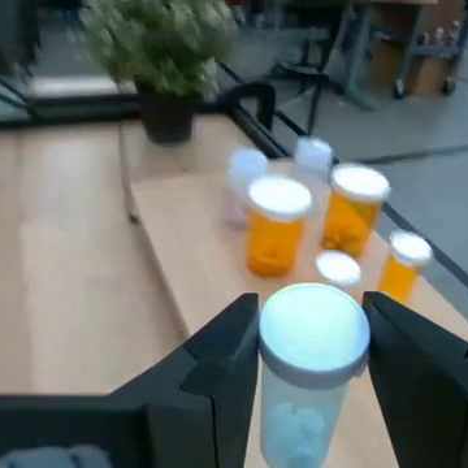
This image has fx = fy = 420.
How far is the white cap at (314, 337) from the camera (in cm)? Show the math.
Actual size ≈ 2.5 cm
Edges: (314, 284), (314, 388)
Size in the image = 388 − 284 = 104 px
Depth = focal length × actual size ÷ size in the image = 420 × 2.5 ÷ 104 = 10.1 cm
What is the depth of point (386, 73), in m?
3.29
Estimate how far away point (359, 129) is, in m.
2.73
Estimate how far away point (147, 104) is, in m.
0.53
